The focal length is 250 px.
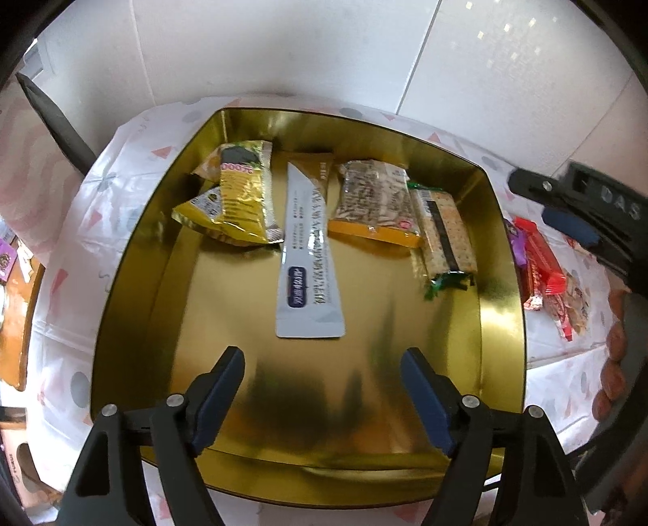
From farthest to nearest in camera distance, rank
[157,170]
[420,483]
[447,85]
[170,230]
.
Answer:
1. [447,85]
2. [157,170]
3. [170,230]
4. [420,483]

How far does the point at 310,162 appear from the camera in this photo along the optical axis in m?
0.22

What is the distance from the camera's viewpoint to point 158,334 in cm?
15.3

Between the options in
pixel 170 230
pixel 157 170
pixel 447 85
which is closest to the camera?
pixel 170 230

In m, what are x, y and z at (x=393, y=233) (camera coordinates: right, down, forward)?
(0.059, -0.040, 0.197)

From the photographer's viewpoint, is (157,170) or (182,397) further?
(157,170)

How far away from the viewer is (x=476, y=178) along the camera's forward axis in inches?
8.40

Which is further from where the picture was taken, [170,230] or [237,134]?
[237,134]

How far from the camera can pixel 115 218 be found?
0.597ft

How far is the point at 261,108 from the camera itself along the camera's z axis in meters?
0.19

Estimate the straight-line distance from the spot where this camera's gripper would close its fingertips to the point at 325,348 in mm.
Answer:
40

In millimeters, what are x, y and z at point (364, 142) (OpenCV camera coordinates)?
(42, -136, 215)

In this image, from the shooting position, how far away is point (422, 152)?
0.691ft

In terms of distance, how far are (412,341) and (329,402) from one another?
0.08 meters

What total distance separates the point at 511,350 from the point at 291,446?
0.587 feet

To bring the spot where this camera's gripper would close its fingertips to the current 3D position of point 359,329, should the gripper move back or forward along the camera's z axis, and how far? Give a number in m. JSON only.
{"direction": "forward", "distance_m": 0.047}

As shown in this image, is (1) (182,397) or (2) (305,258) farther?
(2) (305,258)

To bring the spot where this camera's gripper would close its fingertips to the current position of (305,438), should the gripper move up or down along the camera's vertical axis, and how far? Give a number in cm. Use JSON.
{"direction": "down", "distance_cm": 7.1}

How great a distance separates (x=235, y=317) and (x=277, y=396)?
6.2 centimetres

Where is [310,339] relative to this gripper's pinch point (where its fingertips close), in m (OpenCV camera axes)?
(-0.007, 0.006, 0.039)

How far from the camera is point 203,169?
0.597ft

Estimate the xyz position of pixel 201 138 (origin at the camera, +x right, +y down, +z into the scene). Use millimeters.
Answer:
(-105, -125, 173)

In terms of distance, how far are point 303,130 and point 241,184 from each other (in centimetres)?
9.1

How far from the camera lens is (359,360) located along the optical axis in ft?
0.55

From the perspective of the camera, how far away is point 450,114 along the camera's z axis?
29.3 cm

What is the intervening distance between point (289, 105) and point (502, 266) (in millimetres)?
320

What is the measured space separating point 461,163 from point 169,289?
0.29m
